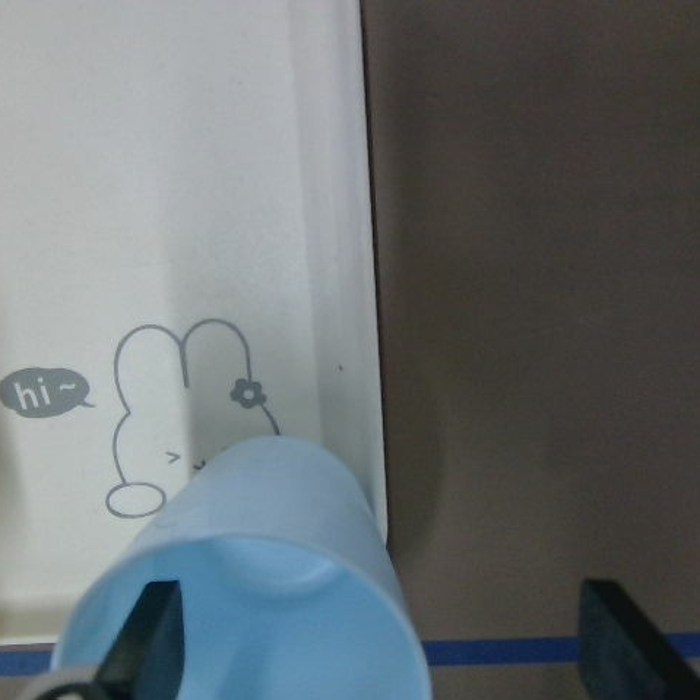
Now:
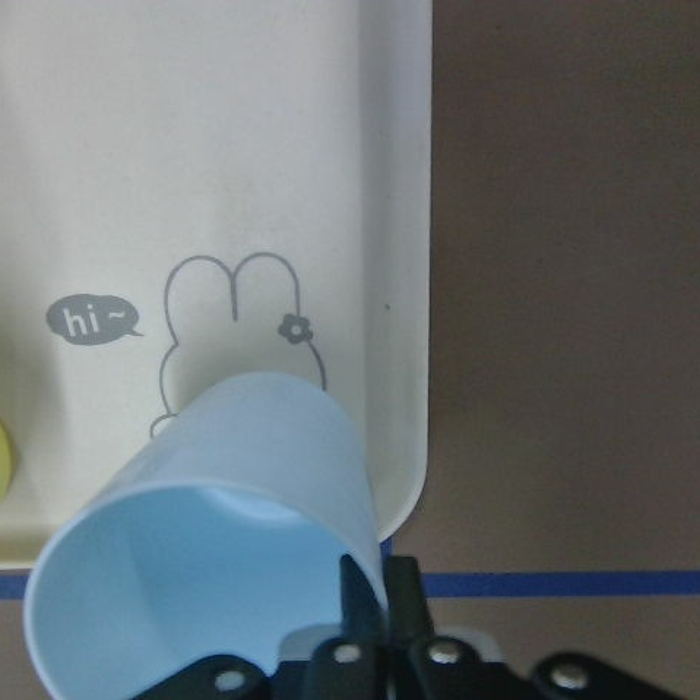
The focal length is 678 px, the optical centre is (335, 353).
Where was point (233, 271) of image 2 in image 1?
[181, 338]
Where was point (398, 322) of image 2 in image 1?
[351, 384]
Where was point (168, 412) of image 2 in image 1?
[124, 482]
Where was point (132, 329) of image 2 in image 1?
[83, 400]
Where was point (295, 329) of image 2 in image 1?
[248, 393]
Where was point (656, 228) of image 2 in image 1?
[612, 279]
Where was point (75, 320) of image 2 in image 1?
[26, 394]
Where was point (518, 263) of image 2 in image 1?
[471, 320]
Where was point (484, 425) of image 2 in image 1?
[448, 486]
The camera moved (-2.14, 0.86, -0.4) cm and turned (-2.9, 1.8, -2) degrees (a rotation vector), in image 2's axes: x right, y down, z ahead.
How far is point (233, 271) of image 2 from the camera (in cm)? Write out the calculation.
In image 1: (181, 338)
Lens distortion: small
With the camera's turn undone = (181, 338) rotated by (2.9, -1.8, 2) degrees = (159, 298)
Shift in x = 159 - 233 = -74 px
Pixels from centre = 159 - 335 = -176 px
Depth = (focal length * move right - pixels from centre * move ahead) / shift = (678 * (-2.14) - (-176) * (-0.4)) / (-74) = (-1450.92 - 70.4) / (-74) = -1521.32 / (-74) = 20.6 cm
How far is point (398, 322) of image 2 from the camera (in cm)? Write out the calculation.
In image 1: (351, 384)
Lens distortion: small
With the camera's turn undone = (351, 384) rotated by (2.9, -1.8, 2) degrees = (329, 350)
Shift in x = 329 - 398 = -69 px
Pixels from centre = 329 - 335 = -6 px
Depth = (focal length * move right - pixels from centre * move ahead) / shift = (678 * (-2.14) - (-6) * (-0.4)) / (-69) = (-1450.92 - 2.4) / (-69) = -1453.32 / (-69) = 21.1 cm
